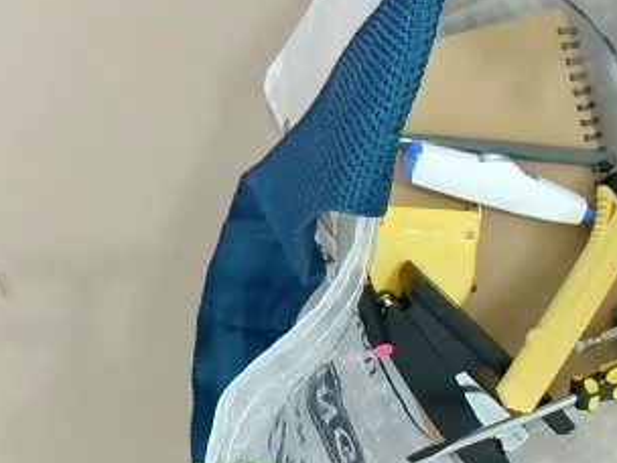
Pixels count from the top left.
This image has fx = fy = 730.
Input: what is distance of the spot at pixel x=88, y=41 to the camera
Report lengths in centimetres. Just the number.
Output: 38.9
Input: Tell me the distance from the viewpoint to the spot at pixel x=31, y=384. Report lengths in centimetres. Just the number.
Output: 37.2
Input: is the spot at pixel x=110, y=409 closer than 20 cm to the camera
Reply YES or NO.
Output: NO.
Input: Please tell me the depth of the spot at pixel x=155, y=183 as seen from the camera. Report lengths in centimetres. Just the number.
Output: 38.6
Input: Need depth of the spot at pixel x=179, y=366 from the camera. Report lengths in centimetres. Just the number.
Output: 37.9
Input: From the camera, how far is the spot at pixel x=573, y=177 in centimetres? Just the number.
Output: 36.7
